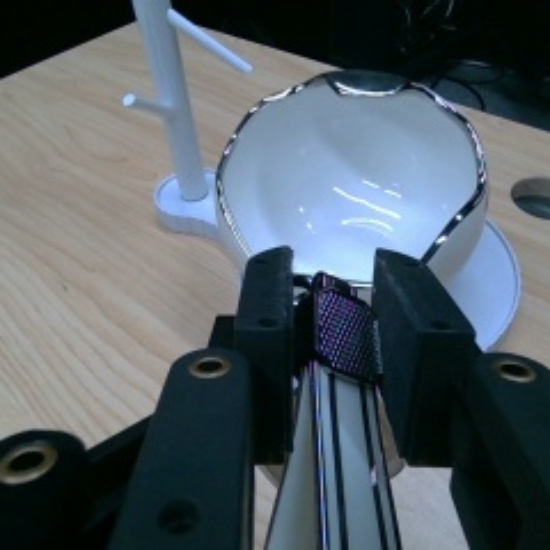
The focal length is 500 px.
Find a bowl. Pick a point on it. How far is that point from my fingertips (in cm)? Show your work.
Where the fingertips would meet: pixel (331, 303), depth ≈ 11.2 cm
Bowl: pixel (351, 168), depth ≈ 30.7 cm
Ahead = object depth − fingertip depth = 30.7 − 11.2 = 19.5 cm
Right of the fingertips ≈ 2.8 cm
Down from the fingertips ≈ -7.2 cm
Total distance = √(ahead² + right² + down²) = √(19.5² + 2.8² + (-7.2)²) = 21.0 cm
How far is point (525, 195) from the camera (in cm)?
38.4
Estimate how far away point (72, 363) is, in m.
0.284
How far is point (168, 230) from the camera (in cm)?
35.8
